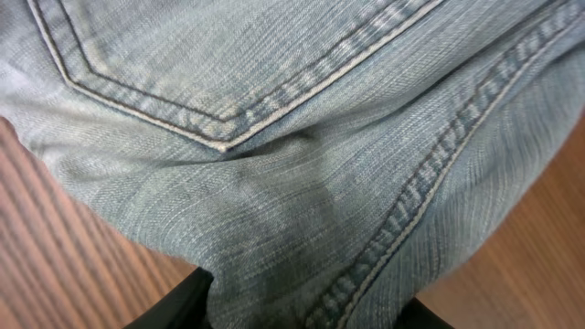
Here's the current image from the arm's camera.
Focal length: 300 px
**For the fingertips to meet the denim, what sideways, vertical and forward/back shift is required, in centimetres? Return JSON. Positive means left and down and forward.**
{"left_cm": -0.7, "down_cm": -3.0, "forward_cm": 3.6}

